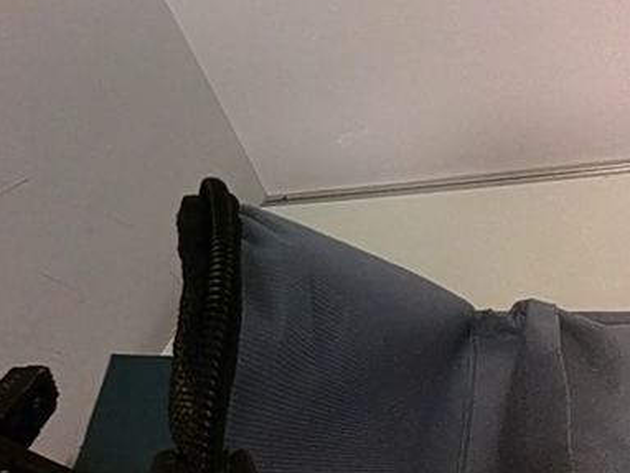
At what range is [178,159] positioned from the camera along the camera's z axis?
2.316ft

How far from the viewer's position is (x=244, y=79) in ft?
2.42

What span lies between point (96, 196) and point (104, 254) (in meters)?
0.07

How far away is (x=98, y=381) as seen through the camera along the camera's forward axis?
0.58 metres

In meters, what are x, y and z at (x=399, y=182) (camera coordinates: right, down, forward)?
(0.113, -0.071, 0.748)

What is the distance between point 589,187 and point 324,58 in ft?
1.14

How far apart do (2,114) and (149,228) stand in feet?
0.74

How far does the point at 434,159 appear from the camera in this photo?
70.9 cm

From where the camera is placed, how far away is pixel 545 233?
0.55 metres

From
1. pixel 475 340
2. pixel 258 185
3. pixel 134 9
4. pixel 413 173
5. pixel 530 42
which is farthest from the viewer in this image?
pixel 258 185

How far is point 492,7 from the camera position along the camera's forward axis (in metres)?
0.55

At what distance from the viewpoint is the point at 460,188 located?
2.225 ft

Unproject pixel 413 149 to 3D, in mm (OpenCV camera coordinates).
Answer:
(126, -109, 712)

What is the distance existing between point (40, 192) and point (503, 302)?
467mm

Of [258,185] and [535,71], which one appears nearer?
[535,71]

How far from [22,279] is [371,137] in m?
0.46

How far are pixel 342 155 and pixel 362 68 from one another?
0.14 m

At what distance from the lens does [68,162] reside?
0.56 meters

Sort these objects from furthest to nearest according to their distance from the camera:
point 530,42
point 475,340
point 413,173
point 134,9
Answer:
point 413,173 > point 134,9 > point 530,42 > point 475,340

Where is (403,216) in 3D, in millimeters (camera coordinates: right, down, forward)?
(105, -23, 671)

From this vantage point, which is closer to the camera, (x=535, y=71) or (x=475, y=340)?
(x=475, y=340)

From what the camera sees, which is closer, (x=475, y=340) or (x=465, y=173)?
(x=475, y=340)

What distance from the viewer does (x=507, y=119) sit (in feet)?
2.08
